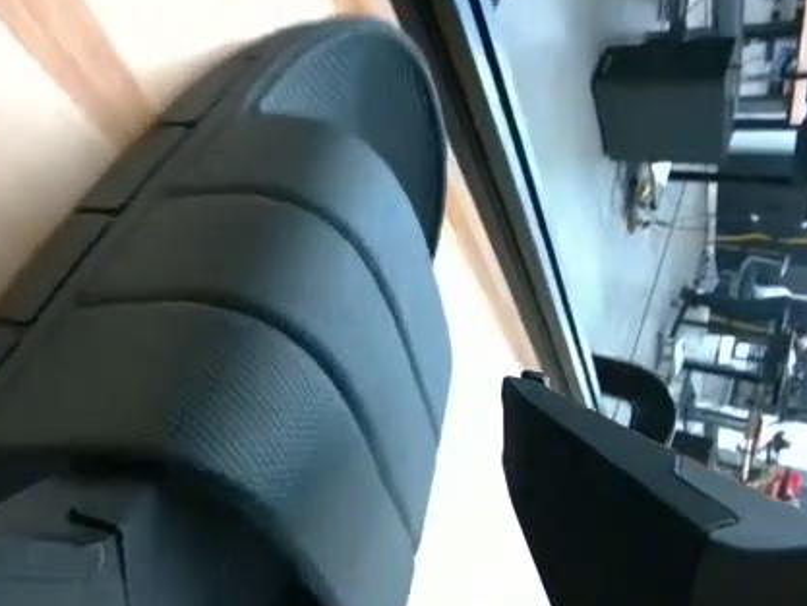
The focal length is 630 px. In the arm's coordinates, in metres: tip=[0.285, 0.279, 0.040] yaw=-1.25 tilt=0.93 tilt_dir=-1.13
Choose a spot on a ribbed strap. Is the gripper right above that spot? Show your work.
Ribbed strap: at (355, 390)
Going straight down, the gripper lands at: (379, 407)
Offset right in the image ≈ -0.009 m
Offset up in the image ≈ 0.007 m
Image right, in the arm's axes = (cos(yaw), sin(yaw)) = (cos(-1.25), sin(-1.25)) = (0.315, -0.949)
Image up, in the arm's axes = (-sin(yaw), cos(yaw)) = (0.949, 0.315)
Move = offset right × image right + offset up × image up = -0.009 × (0.315, -0.949) + 0.007 × (0.949, 0.315) = (0.004, 0.011) m
Target = tip + move = (0.285, 0.279) + (0.004, 0.011) = (0.289, 0.290) m
Distance to move = √(0.004² + 0.011²) = 0.012 m
Lined up (within 0.02 m)? 0.012 < 0.02, so yes
